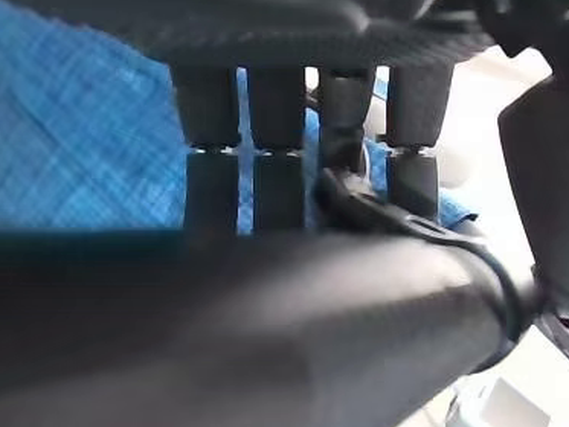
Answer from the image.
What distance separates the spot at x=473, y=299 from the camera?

Approximately 8.8 cm

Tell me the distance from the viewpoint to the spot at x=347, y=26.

Approximately 6.3 cm

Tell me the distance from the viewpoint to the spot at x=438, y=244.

Approximately 9.4 cm

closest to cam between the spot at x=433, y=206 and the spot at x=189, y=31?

The spot at x=189, y=31

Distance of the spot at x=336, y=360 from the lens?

Approximately 6.5 cm

